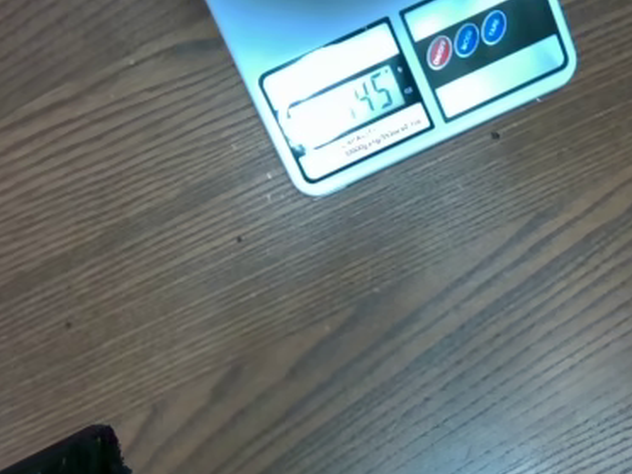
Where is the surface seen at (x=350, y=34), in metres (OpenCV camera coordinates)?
(0.017, -0.095, 0.263)

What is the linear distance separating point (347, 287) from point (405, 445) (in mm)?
92

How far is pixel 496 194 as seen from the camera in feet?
0.918

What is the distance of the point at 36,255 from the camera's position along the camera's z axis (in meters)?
0.305

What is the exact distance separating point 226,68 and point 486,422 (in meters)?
0.230

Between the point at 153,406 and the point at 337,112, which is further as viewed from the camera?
the point at 153,406

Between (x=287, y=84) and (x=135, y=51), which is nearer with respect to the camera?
(x=287, y=84)

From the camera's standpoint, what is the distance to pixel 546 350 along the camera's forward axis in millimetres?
281

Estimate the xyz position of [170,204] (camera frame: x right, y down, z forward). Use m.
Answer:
(-0.073, -0.016, 0.297)

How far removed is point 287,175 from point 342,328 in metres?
0.084

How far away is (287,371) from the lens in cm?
29.5

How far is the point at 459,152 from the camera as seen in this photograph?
28.1 centimetres

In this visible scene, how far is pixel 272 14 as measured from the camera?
10.43 inches

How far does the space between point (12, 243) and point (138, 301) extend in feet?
0.228

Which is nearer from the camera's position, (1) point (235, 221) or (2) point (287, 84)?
(2) point (287, 84)

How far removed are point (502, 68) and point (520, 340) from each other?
14.0 centimetres

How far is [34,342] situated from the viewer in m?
0.307

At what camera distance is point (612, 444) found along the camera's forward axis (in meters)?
0.279

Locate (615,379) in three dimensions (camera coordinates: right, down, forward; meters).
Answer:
(0.163, 0.078, 0.277)

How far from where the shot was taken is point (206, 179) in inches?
11.61

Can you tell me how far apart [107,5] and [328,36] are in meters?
0.115
